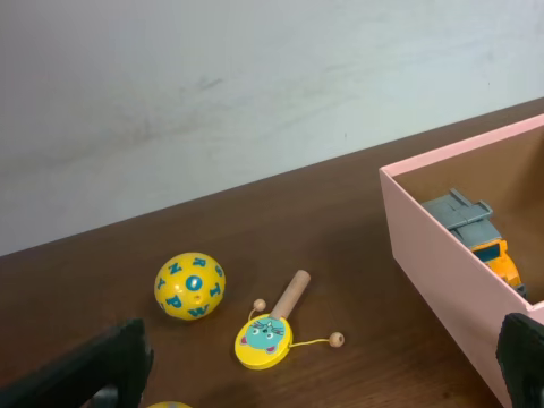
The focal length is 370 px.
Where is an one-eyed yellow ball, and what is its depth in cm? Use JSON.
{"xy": [192, 277], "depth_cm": 33.1}
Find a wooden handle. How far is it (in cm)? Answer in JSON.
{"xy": [289, 298], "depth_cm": 34.2}
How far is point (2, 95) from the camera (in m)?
0.496
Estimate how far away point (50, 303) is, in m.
0.445
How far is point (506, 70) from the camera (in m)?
0.627
